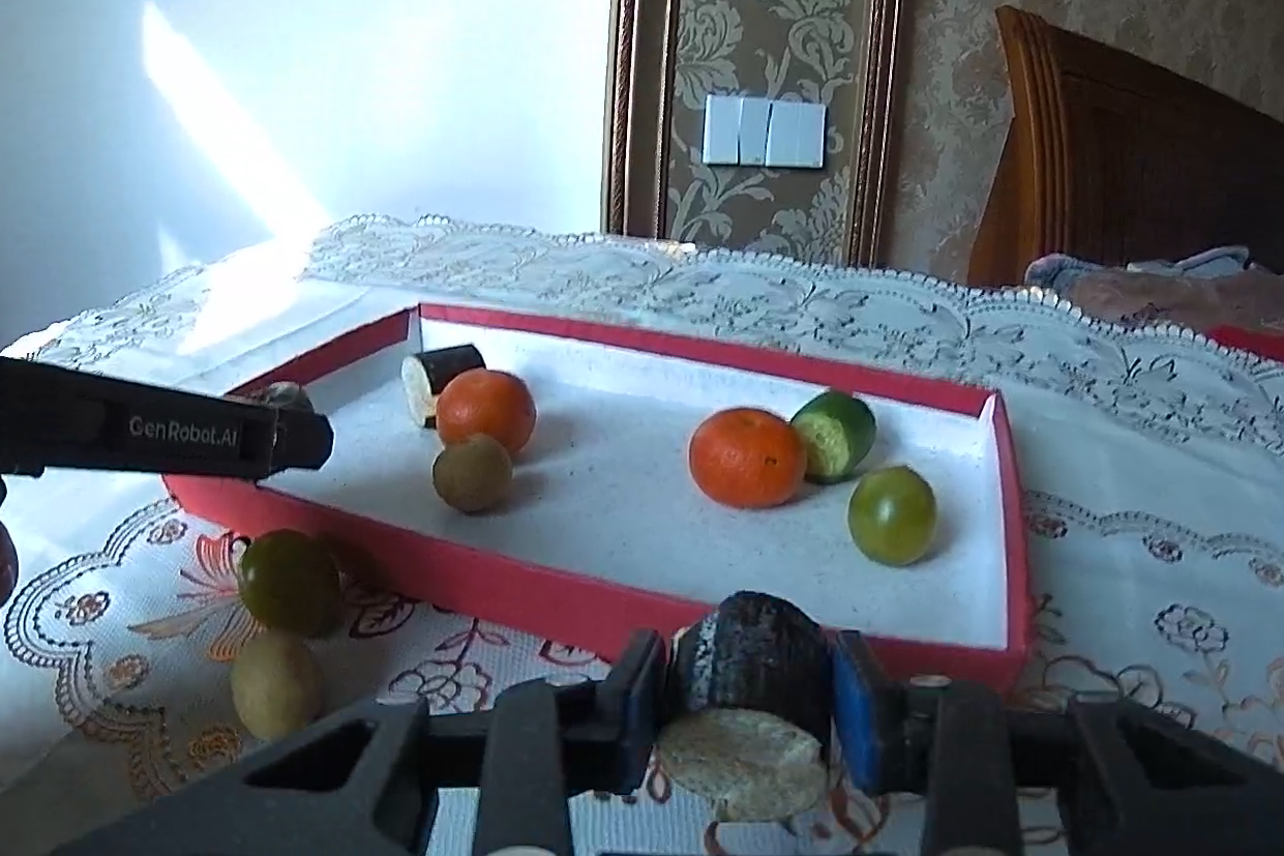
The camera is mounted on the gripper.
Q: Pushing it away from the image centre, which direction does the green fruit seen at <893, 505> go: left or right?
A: right
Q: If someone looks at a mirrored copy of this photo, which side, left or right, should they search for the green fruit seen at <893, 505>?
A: left
